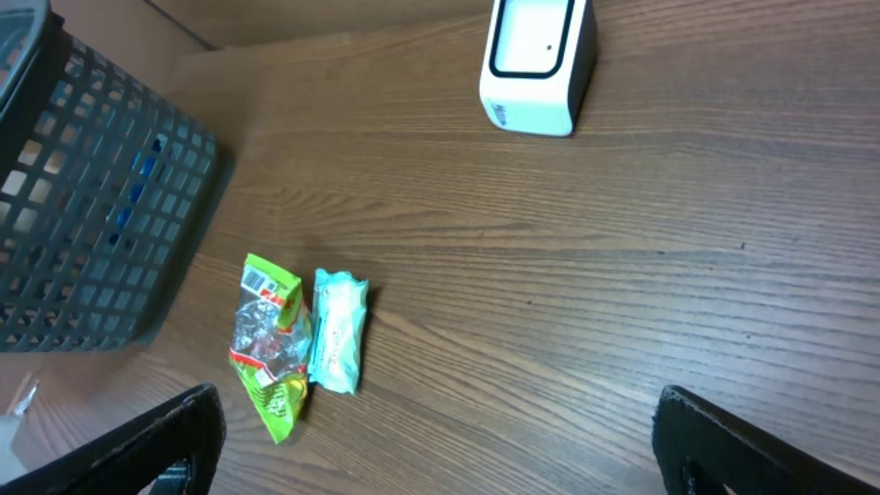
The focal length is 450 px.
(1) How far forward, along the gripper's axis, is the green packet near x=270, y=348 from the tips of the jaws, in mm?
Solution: The forward distance from the fingertips along the approach axis to the green packet near x=270, y=348 is 307mm.
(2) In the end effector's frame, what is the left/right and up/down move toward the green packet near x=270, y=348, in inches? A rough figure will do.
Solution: The in-plane displacement from the gripper axis to the green packet near x=270, y=348 amounts to 7in left and 9in down.
